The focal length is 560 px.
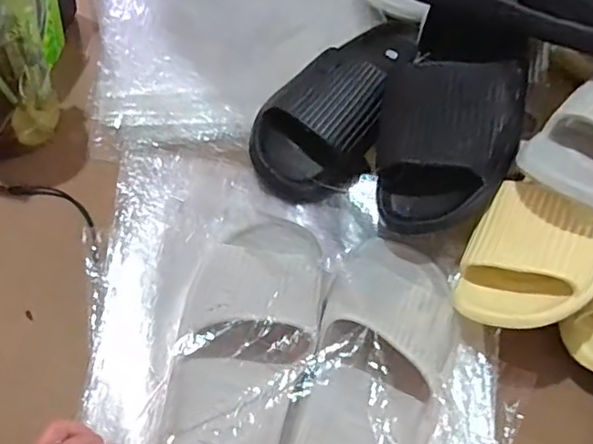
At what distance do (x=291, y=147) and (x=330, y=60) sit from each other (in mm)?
96

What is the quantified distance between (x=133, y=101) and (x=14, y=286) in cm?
23.3

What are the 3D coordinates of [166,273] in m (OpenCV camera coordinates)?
(-0.118, 0.047, 0.496)

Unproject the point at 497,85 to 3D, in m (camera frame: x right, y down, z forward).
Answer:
(0.155, -0.103, 0.511)

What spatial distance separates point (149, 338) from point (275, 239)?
0.144 metres

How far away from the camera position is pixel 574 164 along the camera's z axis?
1.663 ft

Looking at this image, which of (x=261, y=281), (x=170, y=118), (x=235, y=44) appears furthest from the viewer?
(x=235, y=44)

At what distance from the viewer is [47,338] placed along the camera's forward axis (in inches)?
22.16

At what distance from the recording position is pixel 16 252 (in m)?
0.538

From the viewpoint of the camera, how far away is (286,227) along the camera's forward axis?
54.5 cm

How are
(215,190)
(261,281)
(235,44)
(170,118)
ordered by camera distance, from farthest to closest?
(235,44)
(170,118)
(215,190)
(261,281)

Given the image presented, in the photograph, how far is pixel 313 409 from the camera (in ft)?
1.393

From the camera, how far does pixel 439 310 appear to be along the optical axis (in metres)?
0.497

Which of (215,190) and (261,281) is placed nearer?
(261,281)

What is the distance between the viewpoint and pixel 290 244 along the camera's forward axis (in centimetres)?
51.6

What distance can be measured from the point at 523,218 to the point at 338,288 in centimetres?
16.4

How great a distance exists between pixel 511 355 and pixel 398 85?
0.271m

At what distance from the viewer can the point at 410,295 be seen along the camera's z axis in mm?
483

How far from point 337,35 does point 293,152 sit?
20.9 centimetres

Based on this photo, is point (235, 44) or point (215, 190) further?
point (235, 44)

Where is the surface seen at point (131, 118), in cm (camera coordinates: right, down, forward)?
(-17.9, -10.8, 60.9)

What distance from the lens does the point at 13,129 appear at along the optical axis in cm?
55.1
